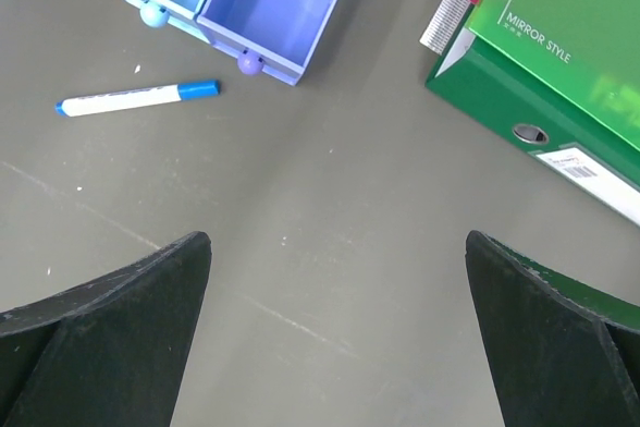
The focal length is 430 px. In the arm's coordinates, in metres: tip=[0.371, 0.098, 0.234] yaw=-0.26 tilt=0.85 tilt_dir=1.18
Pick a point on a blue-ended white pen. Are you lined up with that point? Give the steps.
Blue-ended white pen: pixel (117, 101)
Going straight down, the gripper lands at: (305, 196)
Offset right in the picture ≈ -0.147 m
Offset up in the picture ≈ 0.076 m
Picture right, in the arm's axes = (cos(yaw), sin(yaw)) = (cos(-0.26), sin(-0.26)) = (0.966, -0.257)
Picture up, in the arm's axes = (-sin(yaw), cos(yaw)) = (0.257, 0.966)
Move = offset right × picture right + offset up × picture up = -0.147 × (0.966, -0.257) + 0.076 × (0.257, 0.966) = (-0.122, 0.111) m
Goal = tip + move = (0.371, 0.098) + (-0.122, 0.111) = (0.249, 0.209) m
Distance to move = √((-0.122)² + 0.111²) = 0.165 m
Lined up (within 0.02 m)? 0.165 ≥ 0.02, so no
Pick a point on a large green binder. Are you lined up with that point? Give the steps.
Large green binder: pixel (475, 77)
Going straight down, the gripper lands at: (305, 196)
Offset right in the picture ≈ 0.119 m
Offset up in the picture ≈ 0.091 m
Picture right, in the arm's axes = (cos(yaw), sin(yaw)) = (cos(-0.26), sin(-0.26)) = (0.966, -0.257)
Picture up, in the arm's axes = (-sin(yaw), cos(yaw)) = (0.257, 0.966)
Move = offset right × picture right + offset up × picture up = 0.119 × (0.966, -0.257) + 0.091 × (0.257, 0.966) = (0.138, 0.057) m
Goal = tip + move = (0.371, 0.098) + (0.138, 0.057) = (0.509, 0.155) m
Distance to move = √(0.138² + 0.057²) = 0.149 m
Lined up (within 0.02 m)? 0.149 ≥ 0.02, so no
